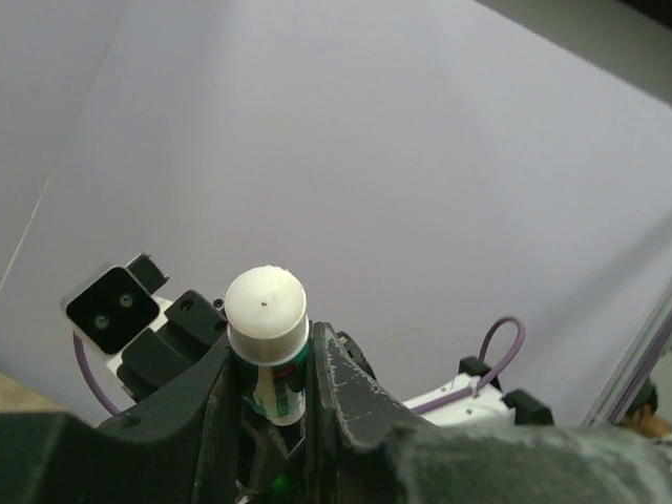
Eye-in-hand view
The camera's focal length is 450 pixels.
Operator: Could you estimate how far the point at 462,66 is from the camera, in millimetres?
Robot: About 750 millimetres.
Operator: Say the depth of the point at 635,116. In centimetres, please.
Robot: Estimated at 75.7 centimetres.
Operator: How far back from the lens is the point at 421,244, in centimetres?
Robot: 77.5 centimetres, roughly.
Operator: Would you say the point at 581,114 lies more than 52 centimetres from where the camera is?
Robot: yes
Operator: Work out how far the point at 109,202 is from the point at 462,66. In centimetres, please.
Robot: About 64.3 centimetres apart.
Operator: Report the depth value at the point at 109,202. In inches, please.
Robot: Roughly 30.4 inches from the viewpoint.
